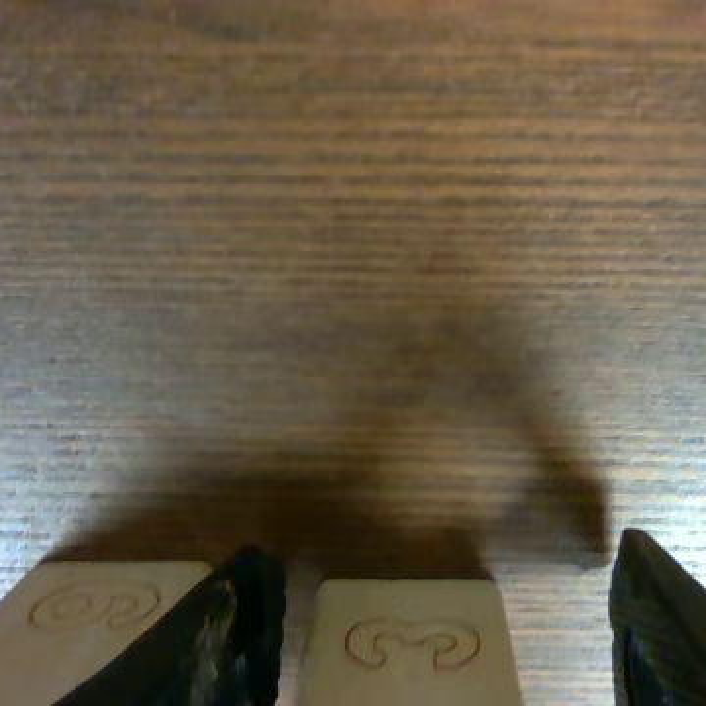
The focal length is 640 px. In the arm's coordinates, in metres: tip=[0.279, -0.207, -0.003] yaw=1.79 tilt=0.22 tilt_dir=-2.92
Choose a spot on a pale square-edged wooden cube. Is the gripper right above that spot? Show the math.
Pale square-edged wooden cube: at (406, 644)
Going straight down, the gripper lands at: (418, 579)
Error right in the picture ≈ -0.002 m
Error up in the picture ≈ -0.003 m
Picture right, in the arm's axes = (cos(yaw), sin(yaw)) = (cos(1.79), sin(1.79)) = (-0.217, 0.976)
Picture up, in the arm's axes = (-sin(yaw), cos(yaw)) = (-0.976, -0.217)
Move = error right · picture right + error up · picture up = -0.002 · (-0.217, 0.976) + (-0.003) · (-0.976, -0.217) = (0.003, -0.001) m
New position = tip + move = (0.279, -0.207) + (0.003, -0.001) = (0.282, -0.208) m
Distance to move = √(0.003² + (-0.001)²) = 0.003 m
Lined up (within 0.02 m)? 0.003 < 0.02, so yes
